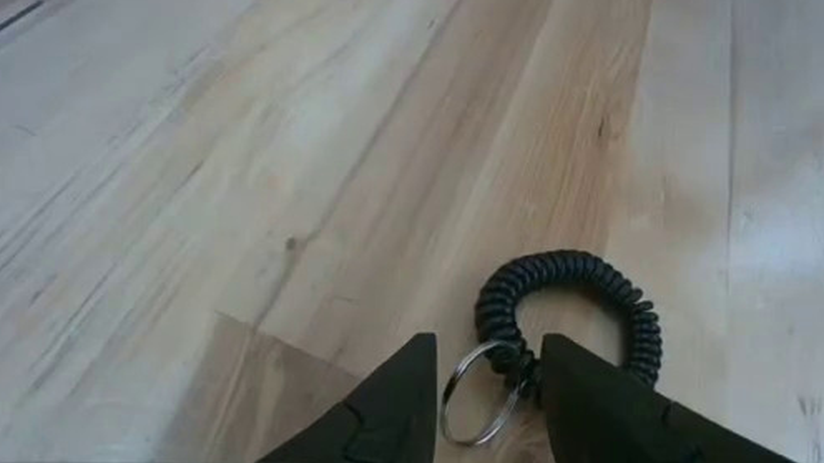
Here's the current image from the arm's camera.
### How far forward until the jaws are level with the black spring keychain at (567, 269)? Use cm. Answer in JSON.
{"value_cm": 4.1}

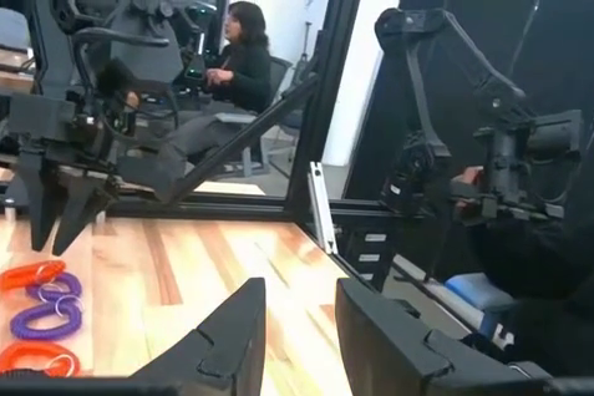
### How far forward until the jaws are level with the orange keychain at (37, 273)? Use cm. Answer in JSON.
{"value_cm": 26.5}

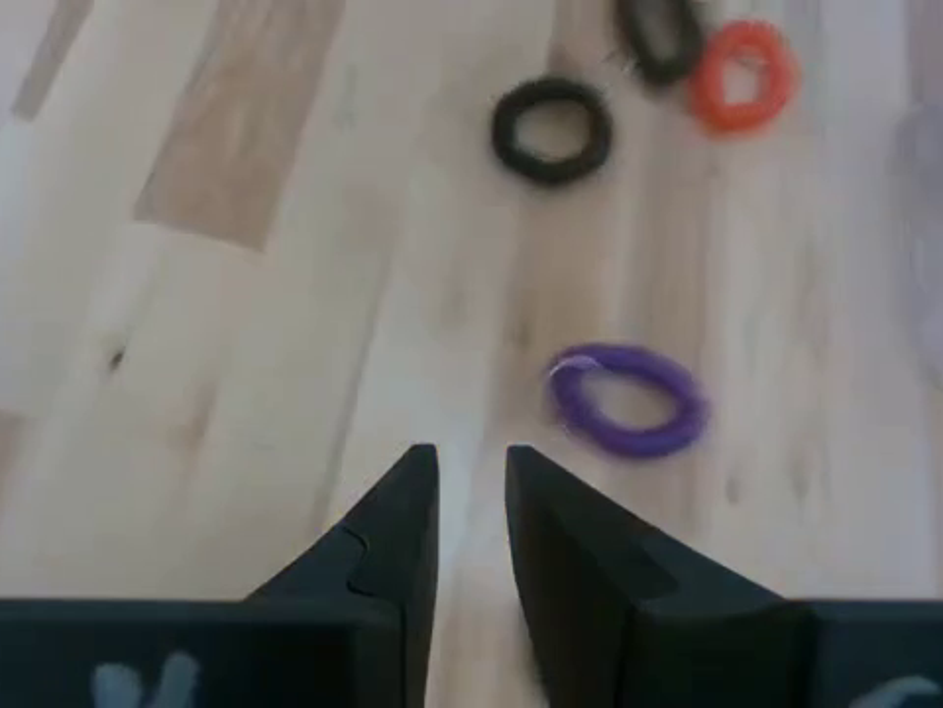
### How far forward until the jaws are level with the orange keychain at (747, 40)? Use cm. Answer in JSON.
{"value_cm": 21.3}

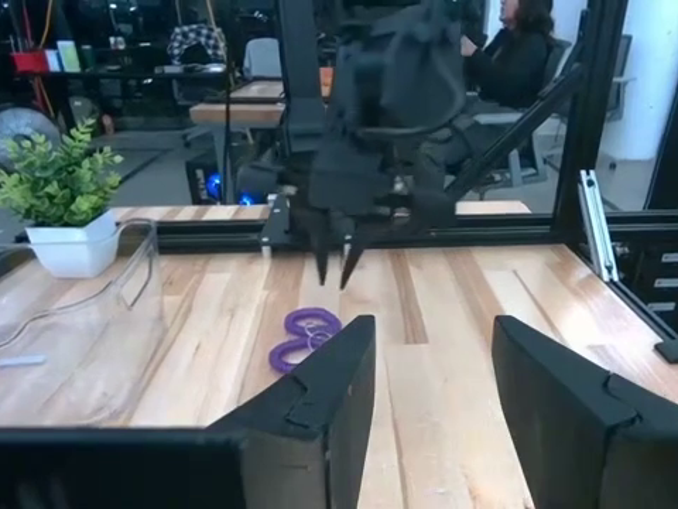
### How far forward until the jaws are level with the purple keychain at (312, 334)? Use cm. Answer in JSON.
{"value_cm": 30.0}

